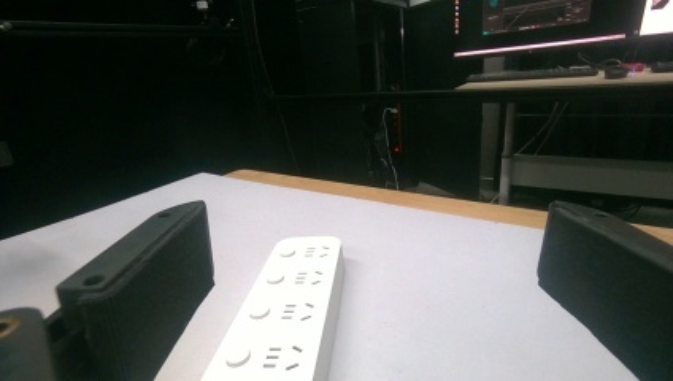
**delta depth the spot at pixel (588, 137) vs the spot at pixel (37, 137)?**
about 101.1 cm

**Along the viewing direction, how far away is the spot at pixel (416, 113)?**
about 219.0 cm

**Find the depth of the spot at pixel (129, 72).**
about 94.3 cm

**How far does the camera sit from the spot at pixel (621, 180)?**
about 146.1 cm

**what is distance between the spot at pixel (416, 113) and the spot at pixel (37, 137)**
about 187.8 cm

